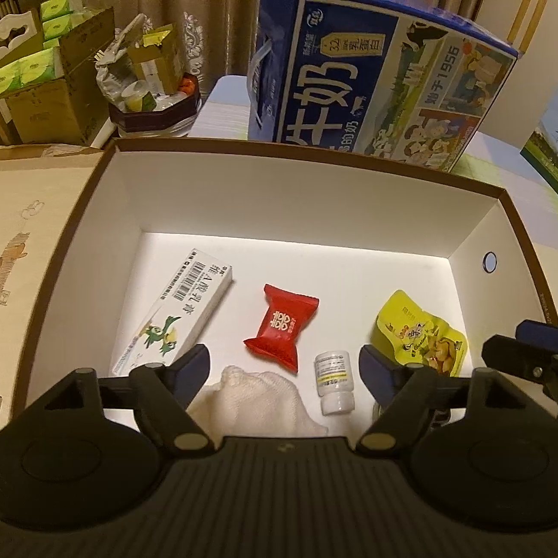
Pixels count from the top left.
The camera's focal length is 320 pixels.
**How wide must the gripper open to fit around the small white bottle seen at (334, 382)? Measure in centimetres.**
It measures about 2.9 cm.

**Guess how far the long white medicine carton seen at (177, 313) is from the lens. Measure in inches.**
The depth is 9.2 in.

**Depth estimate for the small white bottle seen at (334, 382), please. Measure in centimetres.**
Approximately 23.1 cm.

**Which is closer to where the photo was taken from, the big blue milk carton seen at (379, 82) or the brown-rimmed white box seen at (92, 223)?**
The brown-rimmed white box is the nearer one.

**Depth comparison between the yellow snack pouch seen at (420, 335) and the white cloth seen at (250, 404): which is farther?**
The more distant is the yellow snack pouch.

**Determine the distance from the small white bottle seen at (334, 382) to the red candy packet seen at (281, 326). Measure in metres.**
Approximately 0.059 m.

